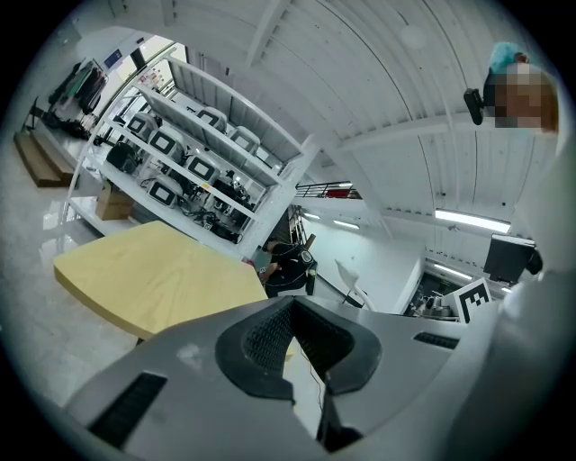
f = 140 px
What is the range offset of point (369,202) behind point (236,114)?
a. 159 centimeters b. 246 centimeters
a
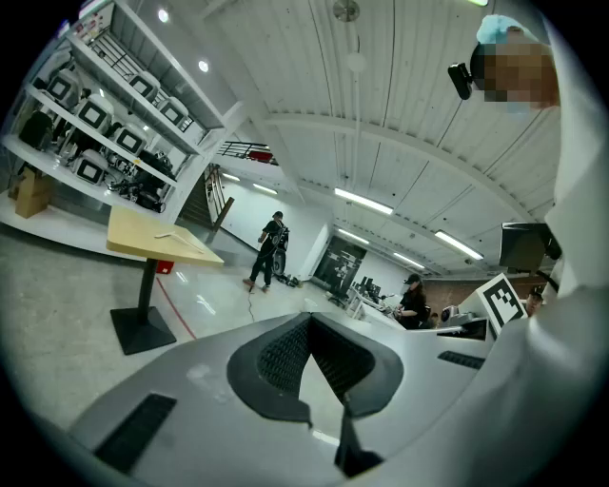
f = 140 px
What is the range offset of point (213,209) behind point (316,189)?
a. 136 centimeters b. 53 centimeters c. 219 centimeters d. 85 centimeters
d
